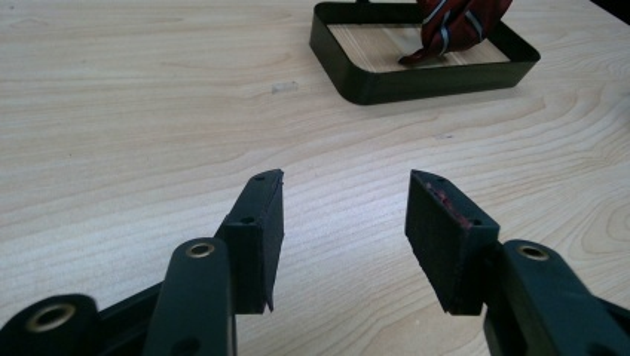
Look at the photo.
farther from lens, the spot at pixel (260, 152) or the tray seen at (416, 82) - the tray seen at (416, 82)
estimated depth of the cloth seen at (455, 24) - 9.5 in
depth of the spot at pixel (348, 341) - 5.8 in
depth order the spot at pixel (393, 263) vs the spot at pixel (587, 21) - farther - the spot at pixel (587, 21)
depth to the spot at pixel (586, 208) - 9.1 in
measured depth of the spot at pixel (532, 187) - 9.1 in
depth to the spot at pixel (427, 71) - 9.5 in
